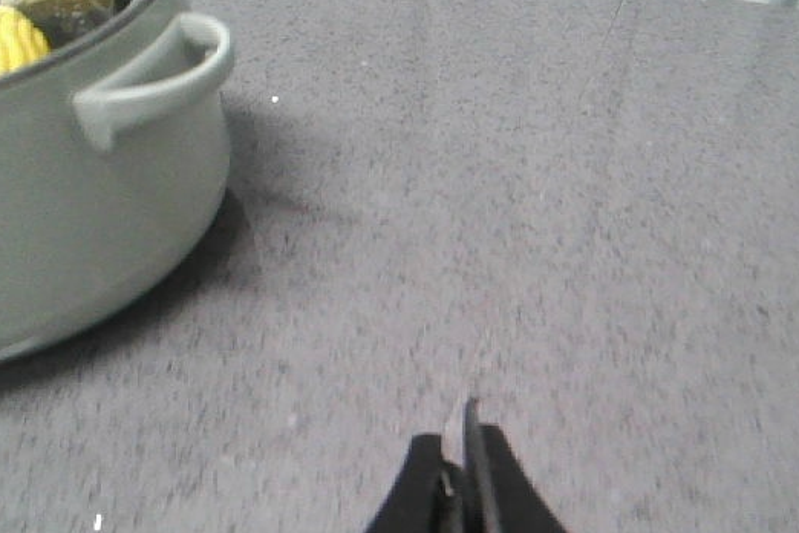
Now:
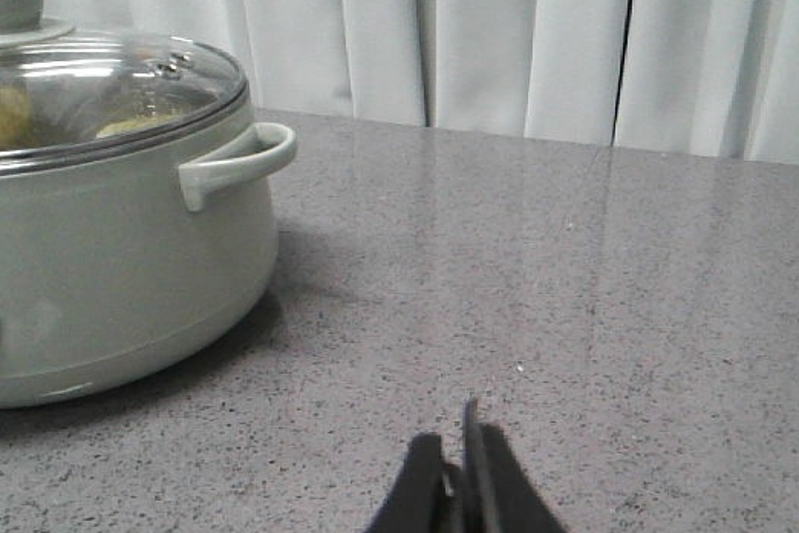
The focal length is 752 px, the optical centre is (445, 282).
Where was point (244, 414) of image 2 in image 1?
[193, 380]
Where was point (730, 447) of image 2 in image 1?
[760, 434]
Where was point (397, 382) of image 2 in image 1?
[374, 336]
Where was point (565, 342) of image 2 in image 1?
[573, 280]
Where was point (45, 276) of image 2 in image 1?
out of view
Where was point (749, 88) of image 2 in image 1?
out of view
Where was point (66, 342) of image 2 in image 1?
out of view
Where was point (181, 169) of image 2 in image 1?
[78, 102]
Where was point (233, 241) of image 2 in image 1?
[166, 171]
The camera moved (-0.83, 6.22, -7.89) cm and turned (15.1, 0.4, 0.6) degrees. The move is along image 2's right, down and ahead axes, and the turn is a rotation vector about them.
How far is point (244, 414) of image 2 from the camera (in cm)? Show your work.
Same point in image 1: (193, 380)
Lens distortion: small
Corrected for the turn = (193, 380) rotated by (-15.1, -0.4, -0.6) degrees = (170, 597)
Shift in y = 597 - 414 = 183 px
Pixels from centre = 597 - 282 = 315 px
Depth = (focal length * move down - pixels from centre * move ahead) / shift = (752 * 6.22 - 315 * (-7.89)) / 183 = (4677.44 - (-2485.35)) / 183 = 7162.79 / 183 = 39.1 cm
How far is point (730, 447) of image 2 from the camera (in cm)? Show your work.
Same point in image 1: (760, 434)
Lens distortion: small
Corrected for the turn = (760, 434) rotated by (-15.1, -0.4, -0.6) degrees = (786, 653)
Shift in y = 653 - 447 = 206 px
Pixels from centre = 653 - 282 = 371 px
Depth = (focal length * move down - pixels from centre * move ahead) / shift = (752 * 6.22 - 371 * (-7.89)) / 206 = (4677.44 - (-2927.19)) / 206 = 7604.63 / 206 = 36.9 cm
